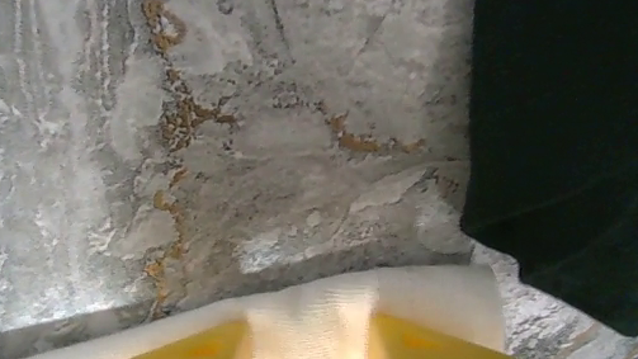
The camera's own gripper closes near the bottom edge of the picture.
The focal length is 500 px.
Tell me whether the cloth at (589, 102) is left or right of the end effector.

right

